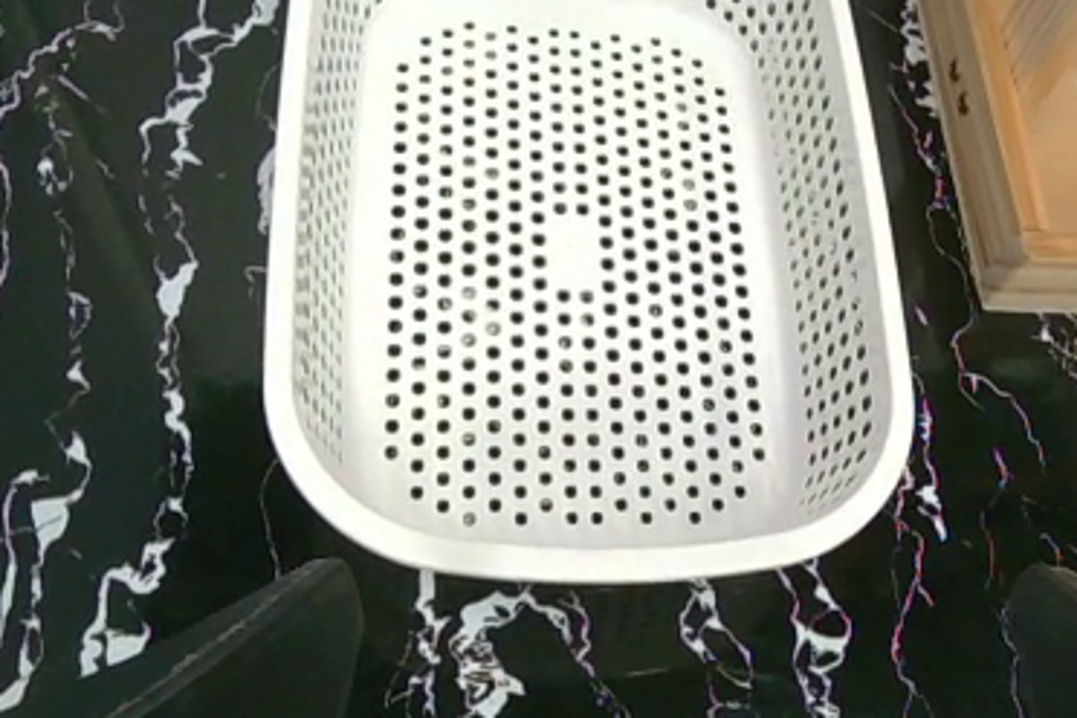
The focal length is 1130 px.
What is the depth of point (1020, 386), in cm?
56.1
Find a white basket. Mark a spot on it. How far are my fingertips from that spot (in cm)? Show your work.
Where the fingertips would meet: pixel (693, 577), depth ≈ 14.9 cm
White basket: pixel (583, 317), depth ≈ 52.0 cm
Forward = object depth − fingertip depth = 52.0 − 14.9 = 37.1 cm
Right of the fingertips ≈ -5.5 cm
Down from the fingertips ≈ -7.1 cm
Distance = √(forward² + right² + down²) = √(37.1² + (-5.5)² + (-7.1)²) = 38.2 cm
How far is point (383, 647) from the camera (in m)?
0.448
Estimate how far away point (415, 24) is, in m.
0.559
